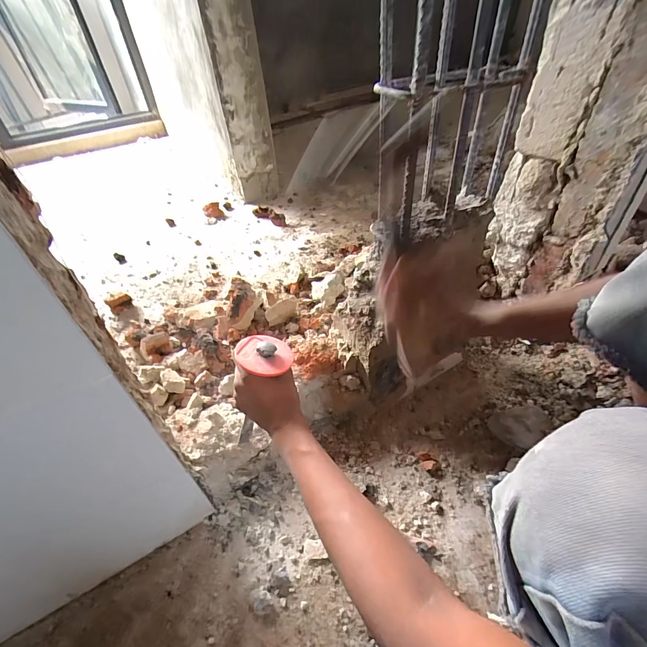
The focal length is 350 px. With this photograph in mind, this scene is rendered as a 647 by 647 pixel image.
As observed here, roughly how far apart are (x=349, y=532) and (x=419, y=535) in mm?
241

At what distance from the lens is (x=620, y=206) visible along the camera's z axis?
0.58 meters

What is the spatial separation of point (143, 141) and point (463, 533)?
2256 mm

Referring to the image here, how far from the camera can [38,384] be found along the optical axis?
66.3 cm

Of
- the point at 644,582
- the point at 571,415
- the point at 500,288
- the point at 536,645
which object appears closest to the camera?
the point at 644,582

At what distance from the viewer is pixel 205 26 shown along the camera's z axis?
948mm

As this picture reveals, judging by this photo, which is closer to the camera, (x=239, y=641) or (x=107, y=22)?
(x=239, y=641)

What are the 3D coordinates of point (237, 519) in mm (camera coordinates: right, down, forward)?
(-129, 295, 532)

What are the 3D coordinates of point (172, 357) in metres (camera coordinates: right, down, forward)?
(-0.311, 0.070, 0.726)

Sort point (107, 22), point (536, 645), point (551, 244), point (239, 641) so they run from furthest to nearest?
1. point (107, 22)
2. point (551, 244)
3. point (239, 641)
4. point (536, 645)

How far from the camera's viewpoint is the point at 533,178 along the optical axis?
2.166 feet

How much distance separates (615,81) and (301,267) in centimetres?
67.4

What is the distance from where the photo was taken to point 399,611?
262 millimetres

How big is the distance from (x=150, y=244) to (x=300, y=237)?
0.48 m

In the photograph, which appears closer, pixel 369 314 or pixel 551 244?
pixel 369 314

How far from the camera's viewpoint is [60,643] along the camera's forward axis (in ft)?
1.46

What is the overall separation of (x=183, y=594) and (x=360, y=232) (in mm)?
961

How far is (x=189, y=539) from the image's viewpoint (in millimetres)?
524

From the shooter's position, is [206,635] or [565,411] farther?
[565,411]

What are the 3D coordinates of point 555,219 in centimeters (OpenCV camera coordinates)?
(43.9, -19.7, 66.8)

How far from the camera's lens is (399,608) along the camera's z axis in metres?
0.26

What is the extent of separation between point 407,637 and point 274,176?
1320 mm

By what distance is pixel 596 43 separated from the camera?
513mm
